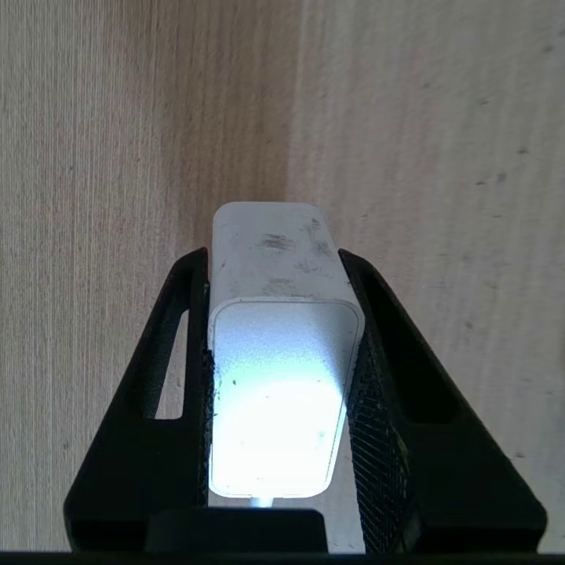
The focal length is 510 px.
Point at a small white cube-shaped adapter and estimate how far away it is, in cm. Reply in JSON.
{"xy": [285, 332], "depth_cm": 9.8}
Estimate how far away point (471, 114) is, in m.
0.158
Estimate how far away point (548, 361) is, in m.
0.176
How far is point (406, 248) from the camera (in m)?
0.166
